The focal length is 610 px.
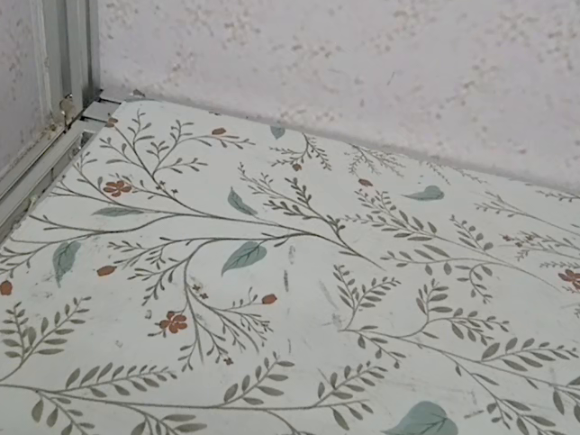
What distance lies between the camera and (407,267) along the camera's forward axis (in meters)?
0.34

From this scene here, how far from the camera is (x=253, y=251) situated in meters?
0.33

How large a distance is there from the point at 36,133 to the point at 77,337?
25.0 cm

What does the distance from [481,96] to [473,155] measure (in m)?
0.04

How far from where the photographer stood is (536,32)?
16.67 inches

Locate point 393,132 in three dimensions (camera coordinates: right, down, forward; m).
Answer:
(0.070, -0.057, 0.471)

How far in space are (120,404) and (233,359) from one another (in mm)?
55

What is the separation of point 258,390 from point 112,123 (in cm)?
22.5

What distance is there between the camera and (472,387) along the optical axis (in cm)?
28.6

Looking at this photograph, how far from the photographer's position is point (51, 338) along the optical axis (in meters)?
0.26

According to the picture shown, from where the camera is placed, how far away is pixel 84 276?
0.29 m

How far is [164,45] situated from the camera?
1.526 feet

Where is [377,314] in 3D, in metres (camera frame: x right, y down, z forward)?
(0.040, 0.046, 0.310)

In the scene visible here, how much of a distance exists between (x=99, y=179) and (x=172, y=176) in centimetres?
4.5

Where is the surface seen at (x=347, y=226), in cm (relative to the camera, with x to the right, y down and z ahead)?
(2.9, 0.6, 36.3)

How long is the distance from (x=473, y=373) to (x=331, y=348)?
0.07 m

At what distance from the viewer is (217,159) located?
394 mm

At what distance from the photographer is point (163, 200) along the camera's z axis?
35.2 cm
